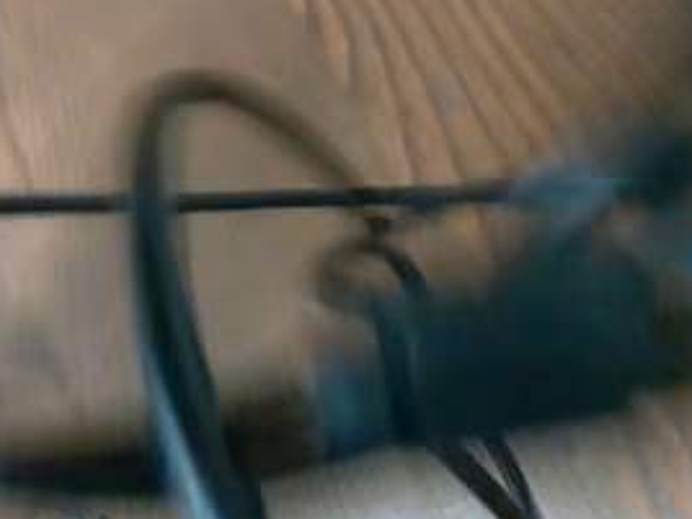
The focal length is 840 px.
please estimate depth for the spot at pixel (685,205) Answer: Approx. 268 millimeters
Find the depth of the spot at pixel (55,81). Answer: Approx. 530 millimeters
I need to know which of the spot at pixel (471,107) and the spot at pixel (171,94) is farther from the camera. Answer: The spot at pixel (171,94)
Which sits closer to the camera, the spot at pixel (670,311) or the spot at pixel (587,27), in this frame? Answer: The spot at pixel (670,311)
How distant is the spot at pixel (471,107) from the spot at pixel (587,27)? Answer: Approx. 54 millimeters
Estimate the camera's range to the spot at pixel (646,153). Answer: Approx. 284 millimeters
